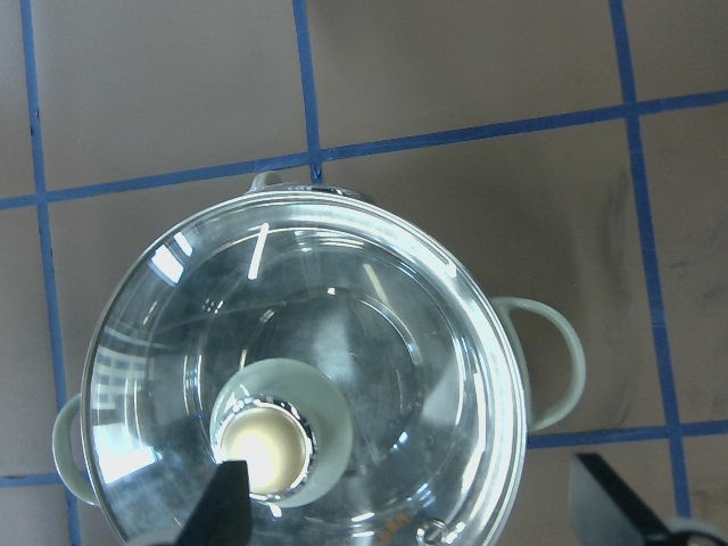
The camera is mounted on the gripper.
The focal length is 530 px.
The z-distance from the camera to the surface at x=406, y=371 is 332 millimetres.
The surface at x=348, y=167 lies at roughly 419 millimetres from the camera.
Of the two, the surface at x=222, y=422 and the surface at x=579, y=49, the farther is the surface at x=579, y=49.
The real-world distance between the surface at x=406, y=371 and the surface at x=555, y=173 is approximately 192 millimetres.
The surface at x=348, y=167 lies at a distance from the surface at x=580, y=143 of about 178 millimetres.
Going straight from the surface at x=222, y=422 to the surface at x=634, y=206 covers 326 millimetres.
